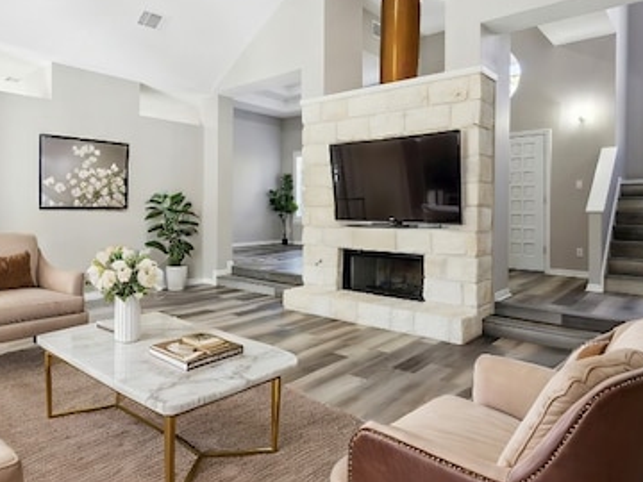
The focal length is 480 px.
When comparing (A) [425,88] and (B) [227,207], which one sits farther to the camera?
(B) [227,207]

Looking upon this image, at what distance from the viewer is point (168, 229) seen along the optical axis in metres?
6.23

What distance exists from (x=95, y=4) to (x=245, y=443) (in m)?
4.40

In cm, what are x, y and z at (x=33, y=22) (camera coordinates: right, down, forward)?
(-290, -221, 425)

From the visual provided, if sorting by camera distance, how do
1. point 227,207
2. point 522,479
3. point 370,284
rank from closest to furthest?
point 522,479, point 370,284, point 227,207

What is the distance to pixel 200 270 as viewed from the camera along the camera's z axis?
679 cm

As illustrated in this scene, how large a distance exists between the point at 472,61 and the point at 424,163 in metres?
0.96

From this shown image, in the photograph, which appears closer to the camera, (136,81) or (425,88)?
(425,88)

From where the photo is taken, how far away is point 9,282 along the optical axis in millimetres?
3433

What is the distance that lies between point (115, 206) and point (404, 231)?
3.52 m

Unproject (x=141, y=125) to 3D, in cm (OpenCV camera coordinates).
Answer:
(-238, -153, 591)

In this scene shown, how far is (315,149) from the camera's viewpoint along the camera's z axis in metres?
5.28

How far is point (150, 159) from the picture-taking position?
6.07 m

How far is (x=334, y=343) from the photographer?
4.19 meters

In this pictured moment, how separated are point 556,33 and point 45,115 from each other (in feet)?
20.8

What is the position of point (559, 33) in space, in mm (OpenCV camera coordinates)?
(2922, -2656, 6517)

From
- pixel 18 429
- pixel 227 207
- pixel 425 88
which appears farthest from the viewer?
pixel 227 207

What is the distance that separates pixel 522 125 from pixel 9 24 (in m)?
6.80

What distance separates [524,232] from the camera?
24.7 ft

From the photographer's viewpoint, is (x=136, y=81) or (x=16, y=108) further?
(x=136, y=81)

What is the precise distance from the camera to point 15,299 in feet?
10.4

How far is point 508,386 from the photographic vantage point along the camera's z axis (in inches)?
78.9

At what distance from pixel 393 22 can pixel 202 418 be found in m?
4.08
